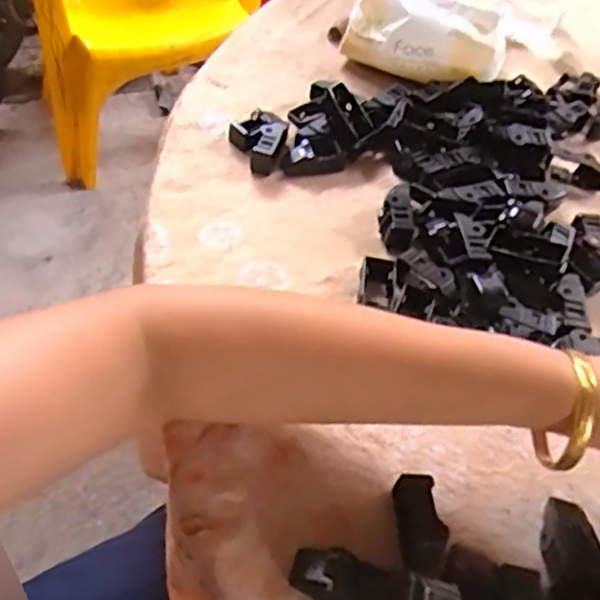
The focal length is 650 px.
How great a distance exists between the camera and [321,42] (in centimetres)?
62.9

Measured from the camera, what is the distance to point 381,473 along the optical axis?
0.37 meters

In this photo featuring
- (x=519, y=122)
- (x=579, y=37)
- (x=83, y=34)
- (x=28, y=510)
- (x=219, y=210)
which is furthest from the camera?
(x=83, y=34)

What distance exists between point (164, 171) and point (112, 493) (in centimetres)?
76.0

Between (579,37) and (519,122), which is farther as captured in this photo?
(579,37)

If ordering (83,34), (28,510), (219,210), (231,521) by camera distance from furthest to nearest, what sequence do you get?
1. (83,34)
2. (28,510)
3. (219,210)
4. (231,521)

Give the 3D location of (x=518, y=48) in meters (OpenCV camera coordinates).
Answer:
(0.220, -0.257, 0.663)

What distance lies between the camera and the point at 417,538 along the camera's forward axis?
1.115 ft

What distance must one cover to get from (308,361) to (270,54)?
399 millimetres

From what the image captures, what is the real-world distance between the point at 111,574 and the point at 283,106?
43.8cm

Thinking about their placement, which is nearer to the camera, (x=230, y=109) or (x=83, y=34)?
(x=230, y=109)

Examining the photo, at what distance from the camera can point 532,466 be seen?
388 millimetres

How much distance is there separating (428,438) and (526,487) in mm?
57

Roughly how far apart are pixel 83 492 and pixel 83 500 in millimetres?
17

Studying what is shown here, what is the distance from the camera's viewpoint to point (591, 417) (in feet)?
0.99

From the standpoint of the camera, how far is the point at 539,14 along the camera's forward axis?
65.8 cm

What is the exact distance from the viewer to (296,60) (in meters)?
0.60

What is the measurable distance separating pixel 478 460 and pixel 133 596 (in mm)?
337

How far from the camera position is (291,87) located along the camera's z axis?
1.902 feet

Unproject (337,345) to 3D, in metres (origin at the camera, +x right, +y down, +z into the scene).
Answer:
(0.017, 0.021, 0.314)

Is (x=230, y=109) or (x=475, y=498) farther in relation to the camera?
(x=230, y=109)

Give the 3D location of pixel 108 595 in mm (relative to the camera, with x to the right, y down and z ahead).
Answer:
(-163, 247, 554)

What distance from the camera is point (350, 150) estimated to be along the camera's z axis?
52.3cm
